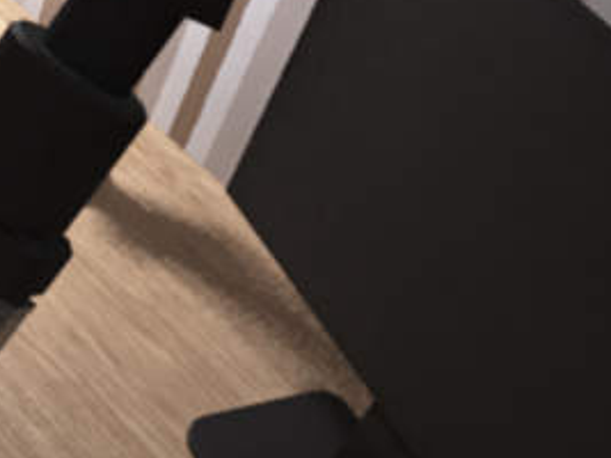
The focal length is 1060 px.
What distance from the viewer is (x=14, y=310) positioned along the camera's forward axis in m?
0.47

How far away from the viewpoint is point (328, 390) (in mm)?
953

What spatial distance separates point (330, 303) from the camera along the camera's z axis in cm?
81.0

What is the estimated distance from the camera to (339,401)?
3.062 ft

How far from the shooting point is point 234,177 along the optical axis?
88.9cm

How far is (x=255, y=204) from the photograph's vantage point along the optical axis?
0.87 m
